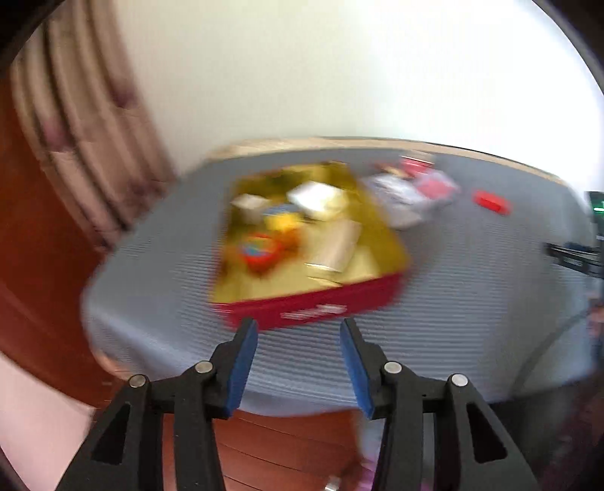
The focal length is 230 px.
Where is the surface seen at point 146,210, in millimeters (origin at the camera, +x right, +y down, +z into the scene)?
(-555, -175, 702)

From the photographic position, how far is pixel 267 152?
0.540 m

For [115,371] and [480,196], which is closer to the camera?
[480,196]

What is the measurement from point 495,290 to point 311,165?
318 mm

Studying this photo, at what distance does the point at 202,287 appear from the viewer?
0.271m

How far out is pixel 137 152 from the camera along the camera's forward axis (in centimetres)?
60.2

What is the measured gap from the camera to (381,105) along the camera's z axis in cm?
44.1

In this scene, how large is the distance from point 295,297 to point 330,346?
0.060 m

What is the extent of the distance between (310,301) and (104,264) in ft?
1.387

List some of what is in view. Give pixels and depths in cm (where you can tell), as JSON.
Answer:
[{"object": "grey mesh-covered table", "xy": [471, 286]}, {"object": "white block", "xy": [317, 198], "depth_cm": 30.8}, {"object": "red tape measure", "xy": [261, 250], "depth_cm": 27.3}]

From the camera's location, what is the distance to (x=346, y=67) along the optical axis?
396 mm

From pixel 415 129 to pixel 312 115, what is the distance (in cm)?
26.5

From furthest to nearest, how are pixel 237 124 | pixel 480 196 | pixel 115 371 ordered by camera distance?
pixel 237 124 > pixel 115 371 > pixel 480 196

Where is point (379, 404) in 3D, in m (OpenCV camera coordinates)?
(0.026, 0.047, 0.062)

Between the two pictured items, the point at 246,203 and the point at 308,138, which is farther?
the point at 308,138

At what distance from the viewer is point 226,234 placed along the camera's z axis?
26.6 centimetres

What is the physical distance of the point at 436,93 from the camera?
0.356 meters

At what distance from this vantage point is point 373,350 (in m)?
0.086
